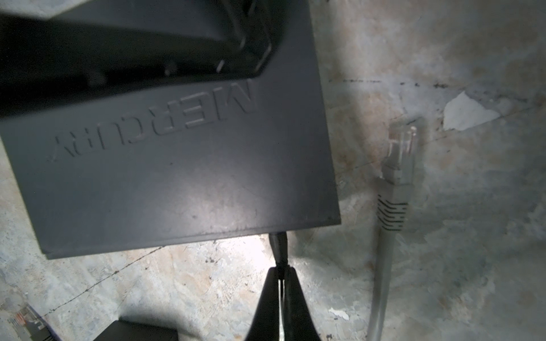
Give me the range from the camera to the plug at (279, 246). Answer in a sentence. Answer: The image puts the plug at (279, 246) at a depth of 91 mm.
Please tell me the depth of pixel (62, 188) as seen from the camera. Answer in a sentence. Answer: By my estimate, pixel (62, 188) is 100 mm from the camera.
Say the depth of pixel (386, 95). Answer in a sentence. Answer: The distance between the camera and pixel (386, 95) comes out to 88 mm.
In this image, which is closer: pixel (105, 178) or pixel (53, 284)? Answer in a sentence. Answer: Between pixel (105, 178) and pixel (53, 284), the lens is nearest to pixel (105, 178).
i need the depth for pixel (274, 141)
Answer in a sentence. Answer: From where the picture was taken, pixel (274, 141) is about 78 mm away.
